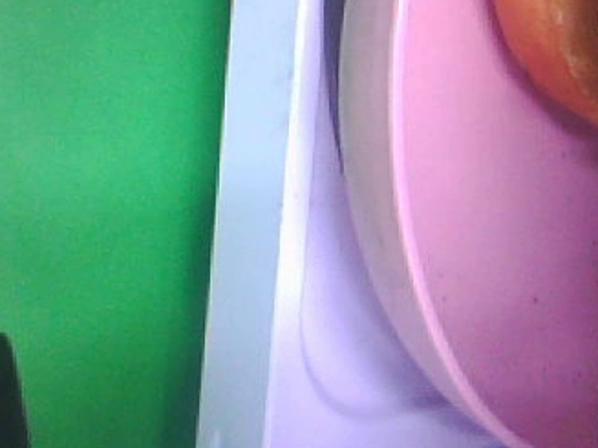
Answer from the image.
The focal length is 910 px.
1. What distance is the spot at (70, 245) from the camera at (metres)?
The depth is 0.227 metres.
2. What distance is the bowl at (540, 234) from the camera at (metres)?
The depth is 0.265 metres.
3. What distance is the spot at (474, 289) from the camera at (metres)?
The depth is 0.247 metres.
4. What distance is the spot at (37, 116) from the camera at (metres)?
The depth is 0.215 metres.
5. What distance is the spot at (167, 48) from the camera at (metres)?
The depth is 0.234 metres.
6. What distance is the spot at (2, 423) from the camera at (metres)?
The depth is 0.117 metres.
